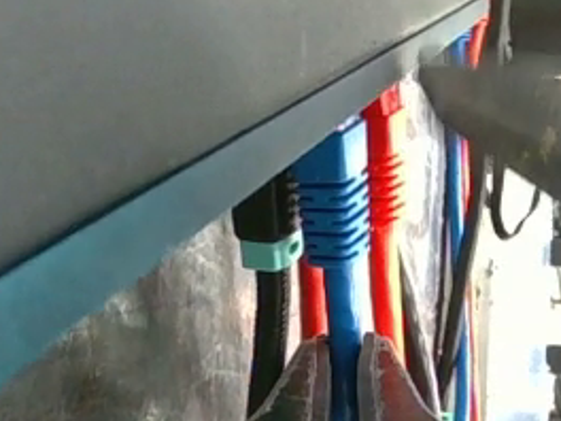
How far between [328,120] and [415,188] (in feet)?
0.743

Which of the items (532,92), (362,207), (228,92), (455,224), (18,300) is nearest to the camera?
(18,300)

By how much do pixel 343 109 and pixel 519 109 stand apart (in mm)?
30

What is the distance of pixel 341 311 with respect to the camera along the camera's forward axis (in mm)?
136

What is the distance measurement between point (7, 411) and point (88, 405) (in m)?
0.017

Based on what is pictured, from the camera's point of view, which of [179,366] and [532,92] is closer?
[532,92]

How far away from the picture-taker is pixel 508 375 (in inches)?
21.54

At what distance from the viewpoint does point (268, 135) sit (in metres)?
0.069

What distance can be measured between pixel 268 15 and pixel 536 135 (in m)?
0.048

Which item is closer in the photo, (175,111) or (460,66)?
(175,111)

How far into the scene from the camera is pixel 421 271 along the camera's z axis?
1.036ft

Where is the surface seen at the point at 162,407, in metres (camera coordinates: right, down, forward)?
(-0.019, 0.032, 0.137)

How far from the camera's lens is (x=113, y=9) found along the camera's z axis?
0.049 metres

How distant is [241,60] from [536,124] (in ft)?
0.173

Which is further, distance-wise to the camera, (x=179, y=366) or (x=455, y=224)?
(x=455, y=224)

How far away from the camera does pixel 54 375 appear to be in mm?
112

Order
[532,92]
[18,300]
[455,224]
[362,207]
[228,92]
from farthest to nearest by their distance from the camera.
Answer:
[455,224] > [362,207] > [532,92] > [228,92] > [18,300]

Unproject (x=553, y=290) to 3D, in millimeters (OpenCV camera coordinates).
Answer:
(303, 88, 900)

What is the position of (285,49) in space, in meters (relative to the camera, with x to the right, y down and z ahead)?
(0.001, -0.014, 0.072)

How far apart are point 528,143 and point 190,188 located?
0.060 m

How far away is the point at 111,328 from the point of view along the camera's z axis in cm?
12.4

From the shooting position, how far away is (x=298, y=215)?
5.22 inches

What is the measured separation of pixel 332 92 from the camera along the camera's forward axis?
8.3 cm
